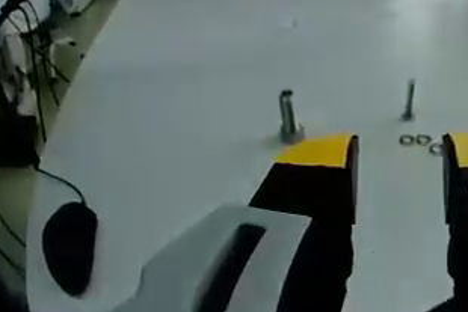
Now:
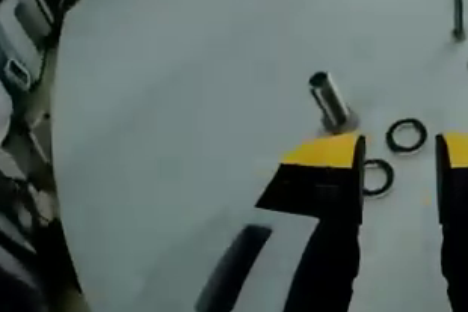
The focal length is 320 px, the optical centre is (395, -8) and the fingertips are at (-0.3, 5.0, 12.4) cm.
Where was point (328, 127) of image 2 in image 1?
[282, 131]
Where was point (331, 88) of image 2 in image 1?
[291, 104]
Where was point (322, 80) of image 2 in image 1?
[288, 95]
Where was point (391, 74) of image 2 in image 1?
[345, 121]
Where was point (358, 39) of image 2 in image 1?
[339, 92]
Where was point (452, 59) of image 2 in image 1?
[392, 129]
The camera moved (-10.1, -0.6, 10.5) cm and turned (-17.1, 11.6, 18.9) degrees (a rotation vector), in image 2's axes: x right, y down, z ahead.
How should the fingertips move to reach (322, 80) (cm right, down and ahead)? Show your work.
Same point in image 1: (288, 95)
Lens distortion: large, but it mostly cancels out here
With the camera's turn undone = (288, 95) rotated by (17.1, -11.6, -18.9) degrees = (246, 41)
Disparity in x = 246 - 322 = -76 px
Pixels from centre = 246 - 395 = -149 px
Depth = (focal length · move right - pixels from centre · move ahead) / disparity = (320 · (-10.1) - (-149) · 10.5) / (-76) = (-3232 - (-1564.5)) / (-76) = -1667.5 / (-76) = 21.9 cm
Right of the camera ≈ -5.3 cm
Down from the camera ≈ 6.3 cm
Offset = (right, down, depth) - fingertips = (-5.3, 6.3, 21.9) - (-0.3, 5.0, 12.4) = (-5.0, 1.3, 9.5) cm
If I closed now, would that point be between the fingertips? no
